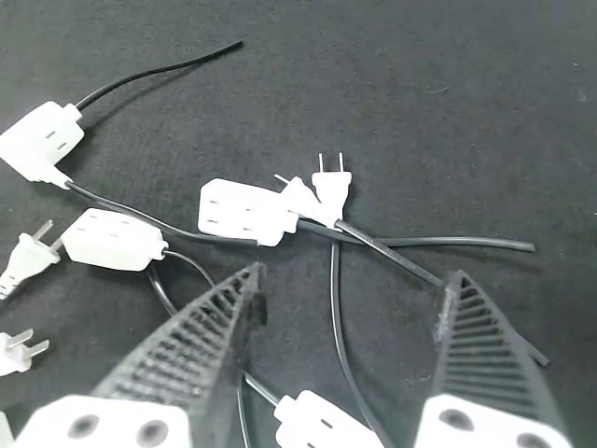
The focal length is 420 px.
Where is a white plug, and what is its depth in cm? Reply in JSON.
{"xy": [47, 134], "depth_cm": 27.3}
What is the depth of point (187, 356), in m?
0.094
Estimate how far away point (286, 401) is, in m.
0.207
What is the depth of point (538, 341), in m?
0.216
